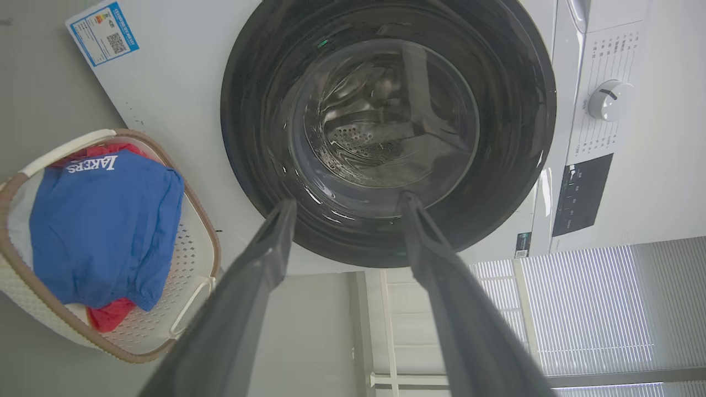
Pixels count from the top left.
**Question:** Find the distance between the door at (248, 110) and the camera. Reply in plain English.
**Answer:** Depth: 16.2in.

